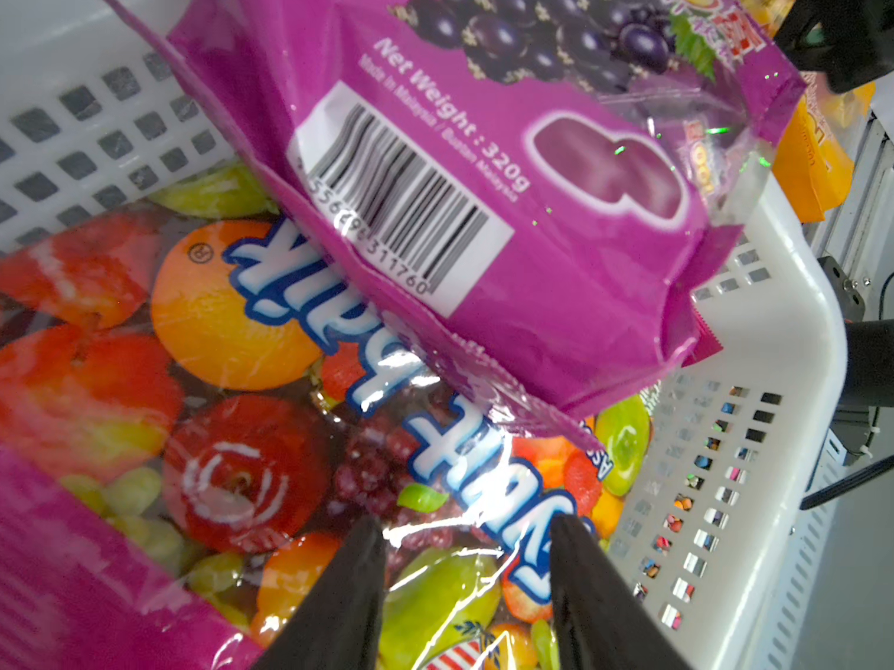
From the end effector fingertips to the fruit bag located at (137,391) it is 3.5 inches.
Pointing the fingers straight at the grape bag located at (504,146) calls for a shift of 0.3 inches to the right and 3.1 inches up.
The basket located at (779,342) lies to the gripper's right.
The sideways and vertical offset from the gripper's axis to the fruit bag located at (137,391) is 3.3 inches to the left and 1.0 inches up.
